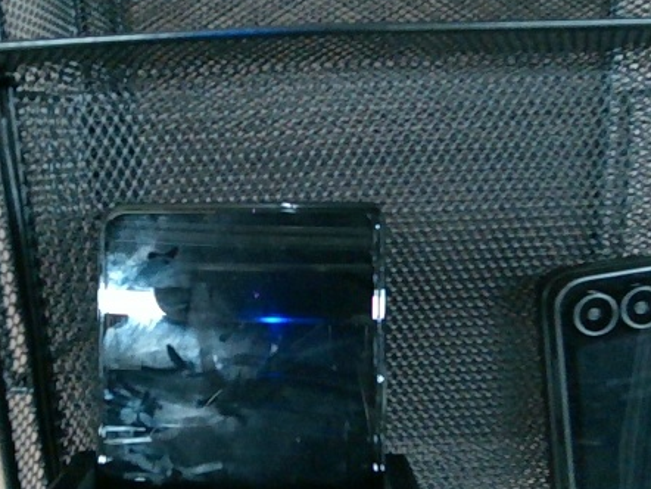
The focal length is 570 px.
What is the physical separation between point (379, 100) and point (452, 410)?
0.164 meters

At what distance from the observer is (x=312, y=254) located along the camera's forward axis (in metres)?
0.148

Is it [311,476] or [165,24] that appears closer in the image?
[311,476]

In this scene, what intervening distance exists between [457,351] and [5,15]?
245 mm

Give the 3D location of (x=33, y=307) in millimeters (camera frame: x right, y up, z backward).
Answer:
(-85, -18, -160)

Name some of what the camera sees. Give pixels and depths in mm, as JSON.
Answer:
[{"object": "glossy black phone", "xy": [242, 361], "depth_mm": 145}]

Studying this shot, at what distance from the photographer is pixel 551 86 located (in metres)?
0.291

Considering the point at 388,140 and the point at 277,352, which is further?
the point at 388,140

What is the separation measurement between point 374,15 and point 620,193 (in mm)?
146

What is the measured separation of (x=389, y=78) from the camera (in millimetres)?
283

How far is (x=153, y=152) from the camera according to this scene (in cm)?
27.3

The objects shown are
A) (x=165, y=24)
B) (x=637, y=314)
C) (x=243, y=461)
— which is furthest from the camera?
(x=165, y=24)

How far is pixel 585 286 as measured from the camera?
0.162 metres

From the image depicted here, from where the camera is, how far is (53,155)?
6.73 inches

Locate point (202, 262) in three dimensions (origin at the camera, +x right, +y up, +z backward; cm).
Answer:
(-3.2, -0.5, -14.7)

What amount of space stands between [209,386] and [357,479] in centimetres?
4.4

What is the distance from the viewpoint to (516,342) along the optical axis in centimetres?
30.2

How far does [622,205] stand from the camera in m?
0.285
